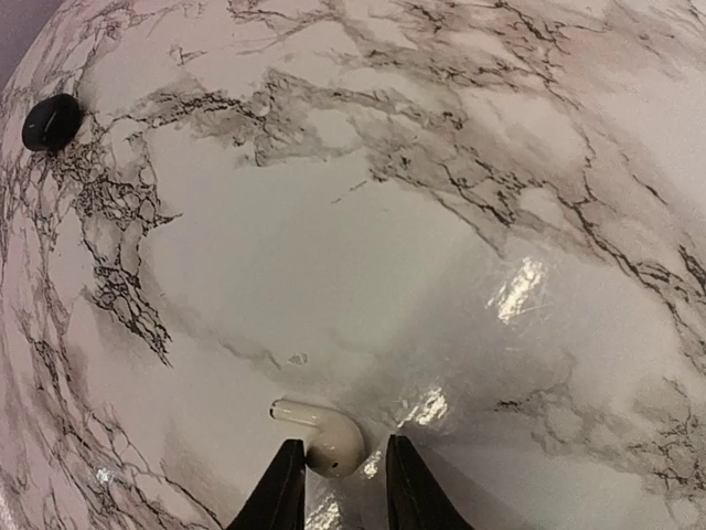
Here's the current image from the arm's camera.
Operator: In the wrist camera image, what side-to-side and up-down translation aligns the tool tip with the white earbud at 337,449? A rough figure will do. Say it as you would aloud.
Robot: left: three millimetres, up: one millimetre
